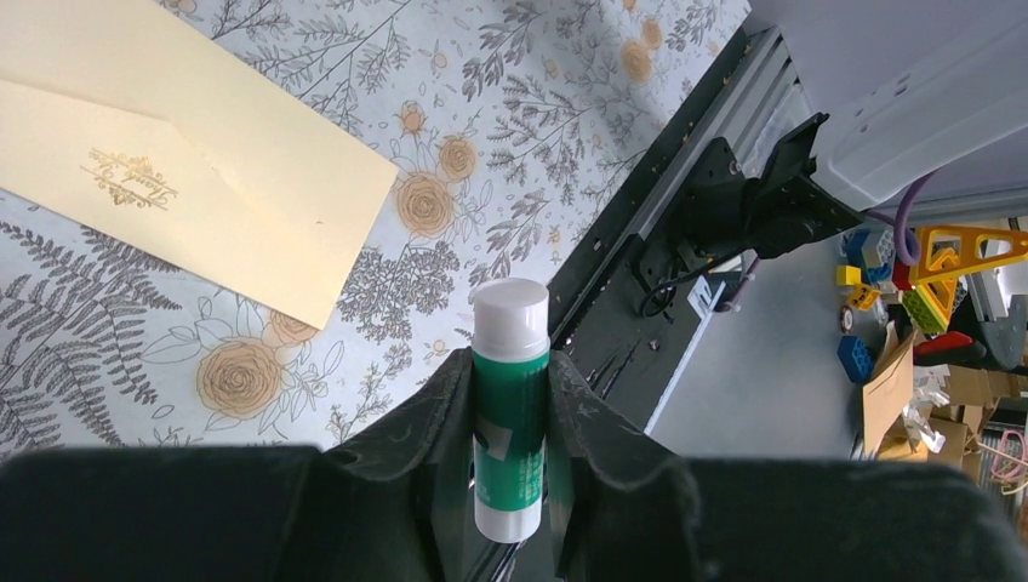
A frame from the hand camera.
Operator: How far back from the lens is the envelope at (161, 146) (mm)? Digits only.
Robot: 248
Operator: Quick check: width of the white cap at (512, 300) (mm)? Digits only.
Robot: 17
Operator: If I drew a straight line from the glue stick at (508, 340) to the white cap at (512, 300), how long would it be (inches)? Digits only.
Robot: 0.4
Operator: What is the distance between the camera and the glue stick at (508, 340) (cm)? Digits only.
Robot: 12.0
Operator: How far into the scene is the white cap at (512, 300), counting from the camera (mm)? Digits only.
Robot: 121
